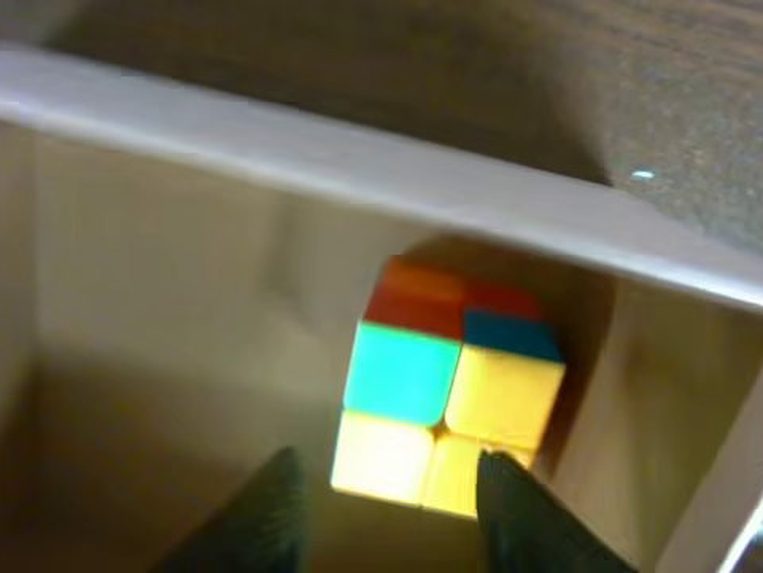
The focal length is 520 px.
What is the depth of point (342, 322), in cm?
17.8
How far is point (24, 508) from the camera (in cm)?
21.2
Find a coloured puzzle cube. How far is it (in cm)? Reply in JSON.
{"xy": [455, 374], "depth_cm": 12.4}
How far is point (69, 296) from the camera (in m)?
0.186
